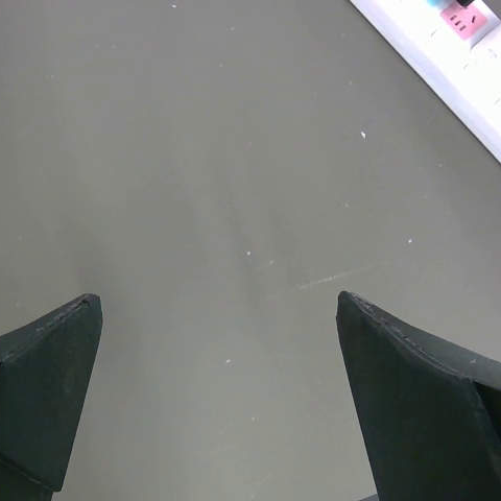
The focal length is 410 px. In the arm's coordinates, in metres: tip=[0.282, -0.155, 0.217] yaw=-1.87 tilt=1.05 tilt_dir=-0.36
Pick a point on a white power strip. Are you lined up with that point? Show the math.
White power strip: at (496, 98)
Where the gripper would land if lowered straight down: (198, 314)
Gap right in the picture: about 0.264 m
Gap up in the picture: about 0.189 m
Picture right, in the arm's axes = (cos(yaw), sin(yaw)) = (cos(-1.87), sin(-1.87)) = (-0.295, -0.956)
Picture up, in the arm's axes = (-sin(yaw), cos(yaw)) = (0.956, -0.295)
Move = gap right * picture right + gap up * picture up = 0.264 * (-0.295, -0.956) + 0.189 * (0.956, -0.295) = (0.103, -0.308) m
Goal = tip + move = (0.282, -0.155) + (0.103, -0.308) = (0.385, -0.463) m
Distance to move = sqrt(0.103^2 + (-0.308)^2) = 0.325 m
Lined up (within 0.02 m)? 0.325 >= 0.02, so no
